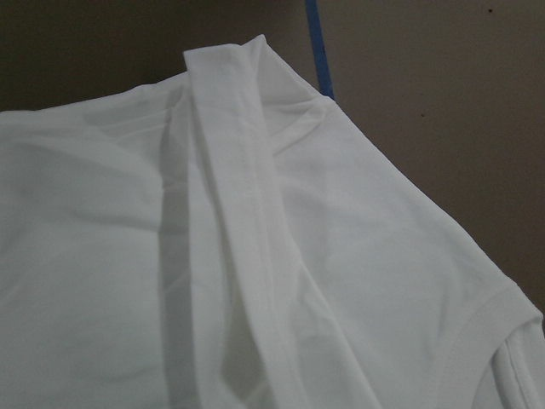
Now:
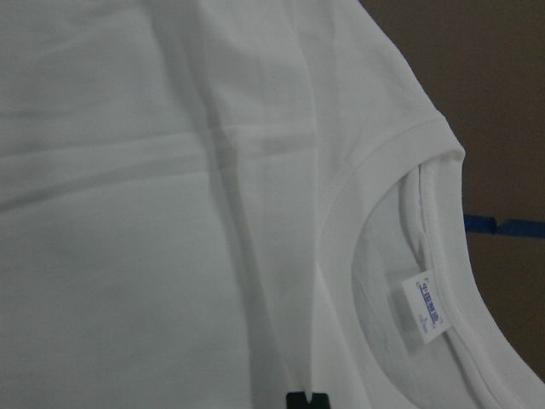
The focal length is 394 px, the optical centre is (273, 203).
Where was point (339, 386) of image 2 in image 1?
out of view
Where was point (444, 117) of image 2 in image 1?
[514, 282]
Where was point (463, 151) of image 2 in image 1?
[541, 314]
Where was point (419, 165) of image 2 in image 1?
[505, 340]
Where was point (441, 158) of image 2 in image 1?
[523, 327]
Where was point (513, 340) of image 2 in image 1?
out of view
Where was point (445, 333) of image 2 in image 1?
out of view
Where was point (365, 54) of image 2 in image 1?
[429, 231]
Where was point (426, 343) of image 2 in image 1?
out of view
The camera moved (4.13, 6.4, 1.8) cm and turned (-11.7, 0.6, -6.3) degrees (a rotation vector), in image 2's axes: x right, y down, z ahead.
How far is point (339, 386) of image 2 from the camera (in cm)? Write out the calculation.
Match in image 1: out of view, so can't triangulate
Estimated depth ≈ 16.5 cm
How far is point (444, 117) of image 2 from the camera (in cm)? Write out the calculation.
Match in image 1: (514, 282)
Lens distortion: small
Corrected for the turn = (514, 282) rotated by (11.7, -0.6, 6.3) degrees = (497, 225)
Disparity in y = 225 − 117 = 108 px
Pixels from centre = 225 − 203 = 22 px
Depth = (focal length × move down − pixels from centre × move ahead) ÷ disparity = (394 × 6.4 − 22 × 1.8) ÷ 108 = (2521.6 − 39.6) ÷ 108 = 2482 ÷ 108 = 23.0 cm
